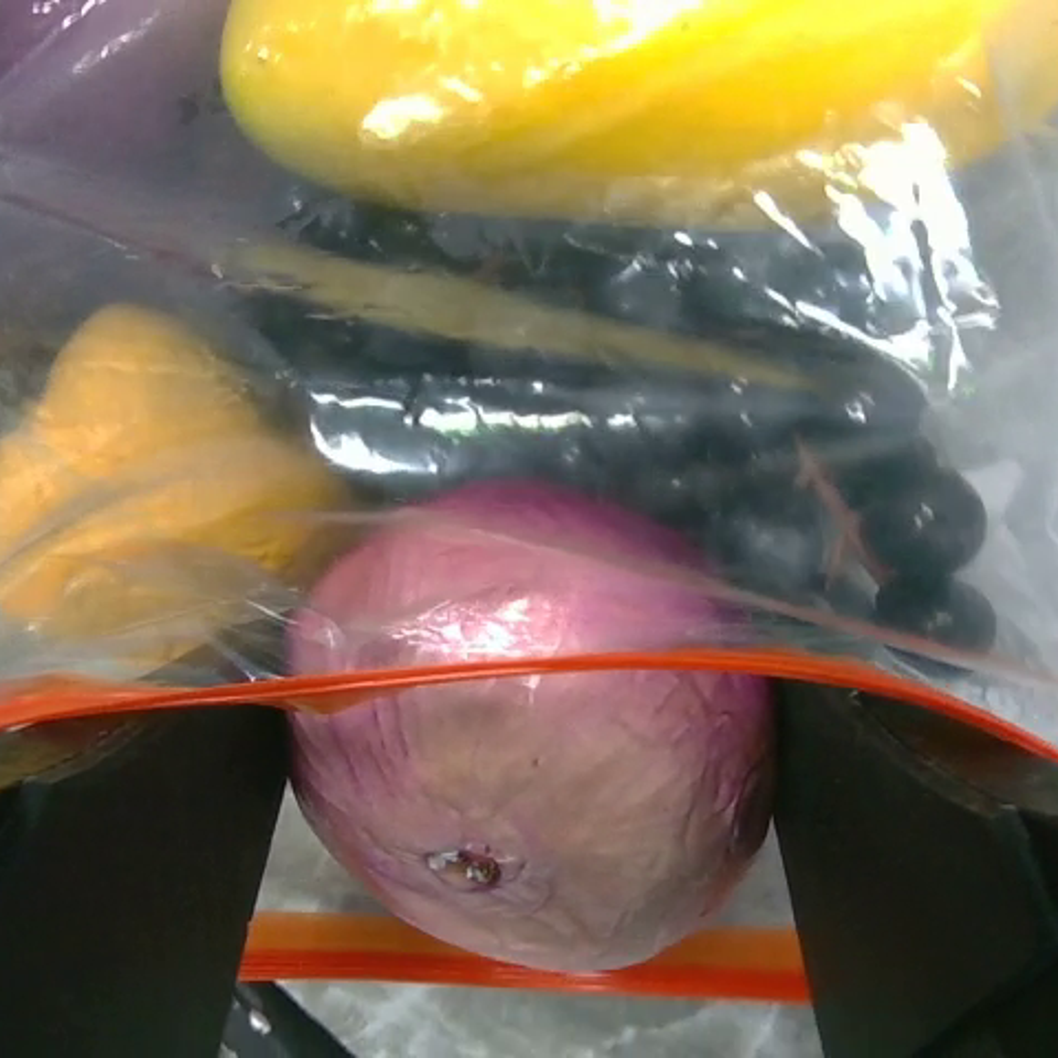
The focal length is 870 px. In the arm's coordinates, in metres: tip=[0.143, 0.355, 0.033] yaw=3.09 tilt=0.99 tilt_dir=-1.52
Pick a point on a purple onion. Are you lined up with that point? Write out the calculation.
Purple onion: pixel (530, 750)
Going straight down, the gripper lands at: (526, 632)
Error right in the picture: about 0.010 m
Error up in the picture: about -0.014 m
Picture right, in the arm's axes = (cos(yaw), sin(yaw)) = (cos(3.09), sin(3.09)) = (-0.999, 0.052)
Picture up, in the arm's axes = (-sin(yaw), cos(yaw)) = (-0.052, -0.999)
Move = error right * picture right + error up * picture up = 0.010 * (-0.999, 0.052) + (-0.014) * (-0.052, -0.999) = (-0.009, 0.015) m
Goal = tip + move = (0.143, 0.355) + (-0.009, 0.015) = (0.134, 0.370) m
Length of the move = sqrt((-0.009)^2 + 0.015^2) = 0.017 m
Lined up (within 0.02 m)? 0.017 < 0.02, so yes
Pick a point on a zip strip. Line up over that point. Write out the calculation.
Zip strip: pixel (497, 671)
Going straight down, the gripper lands at: (526, 632)
Error right in the picture: about 0.006 m (measured in the arm's xy plane; from this camera angle, the point appears left of the landing spot)
Error up in the picture: about -0.004 m
Picture right, in the arm's axes = (cos(yaw), sin(yaw)) = (cos(3.09), sin(3.09)) = (-0.999, 0.052)
Picture up, in the arm's axes = (-sin(yaw), cos(yaw)) = (-0.052, -0.999)
Move = error right * picture right + error up * picture up = 0.006 * (-0.999, 0.052) + (-0.004) * (-0.052, -0.999) = (-0.006, 0.004) m
Goal = tip + move = (0.143, 0.355) + (-0.006, 0.004) = (0.137, 0.359) m
Length of the move = sqrt((-0.006)^2 + 0.004^2) = 0.007 m
Already lined up (within 0.02 m)? 0.007 < 0.02, so yes
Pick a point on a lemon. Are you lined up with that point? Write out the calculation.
Lemon: pixel (607, 89)
Going straight down, the gripper lands at: (526, 632)
Error right in the picture: about 0.017 m
Error up in the picture: about 0.086 m
Picture right, in the arm's axes = (cos(yaw), sin(yaw)) = (cos(3.09), sin(3.09)) = (-0.999, 0.052)
Picture up, in the arm's axes = (-sin(yaw), cos(yaw)) = (-0.052, -0.999)
Move = error right * picture right + error up * picture up = 0.017 * (-0.999, 0.052) + 0.086 * (-0.052, -0.999) = (-0.021, -0.085) m
Goal = tip + move = (0.143, 0.355) + (-0.021, -0.085) = (0.122, 0.270) m
Length of the move = sqrt((-0.021)^2 + (-0.085)^2) = 0.088 m
Lined up (within 0.02 m)? 0.088 >= 0.02, so no
